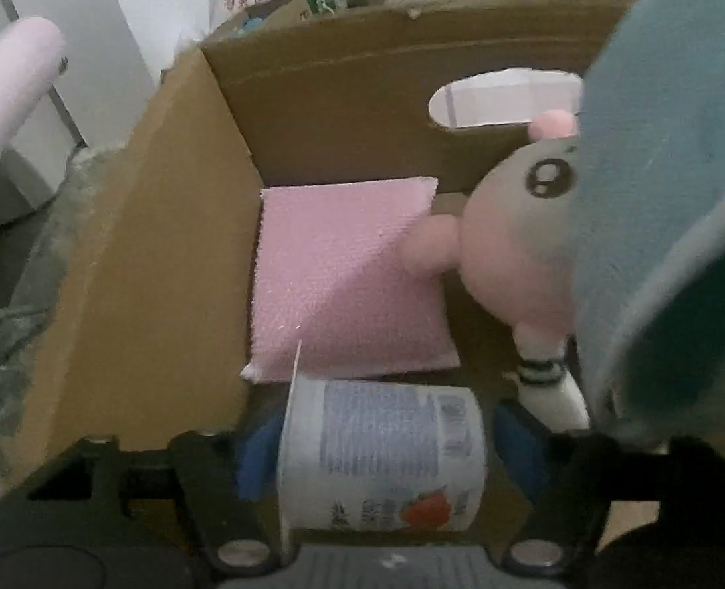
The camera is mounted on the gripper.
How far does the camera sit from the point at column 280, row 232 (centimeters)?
21.7 cm
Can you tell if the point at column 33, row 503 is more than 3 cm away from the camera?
yes
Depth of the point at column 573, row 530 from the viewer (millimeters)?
63 mm
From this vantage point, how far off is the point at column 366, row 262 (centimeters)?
20.1 cm
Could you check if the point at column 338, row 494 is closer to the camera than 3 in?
no
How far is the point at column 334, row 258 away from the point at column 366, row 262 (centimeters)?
1.4 cm
